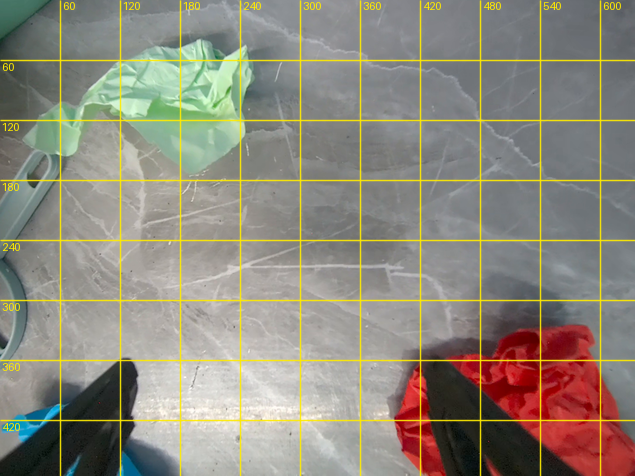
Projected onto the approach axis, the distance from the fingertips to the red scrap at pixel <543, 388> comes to 0.02 meters.
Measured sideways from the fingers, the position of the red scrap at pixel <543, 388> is 0.12 meters to the right.
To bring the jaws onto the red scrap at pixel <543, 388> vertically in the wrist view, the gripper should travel 0.04 meters down.
